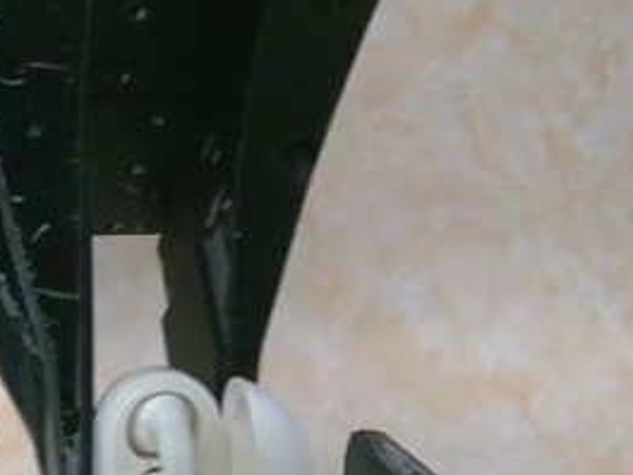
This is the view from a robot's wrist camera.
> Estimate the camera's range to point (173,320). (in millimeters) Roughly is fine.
237
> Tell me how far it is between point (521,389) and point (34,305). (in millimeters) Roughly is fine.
445
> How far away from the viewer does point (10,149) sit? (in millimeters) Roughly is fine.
179
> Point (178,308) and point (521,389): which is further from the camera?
point (521,389)
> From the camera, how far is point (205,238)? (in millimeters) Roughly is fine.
217
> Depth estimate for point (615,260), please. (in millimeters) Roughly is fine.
660
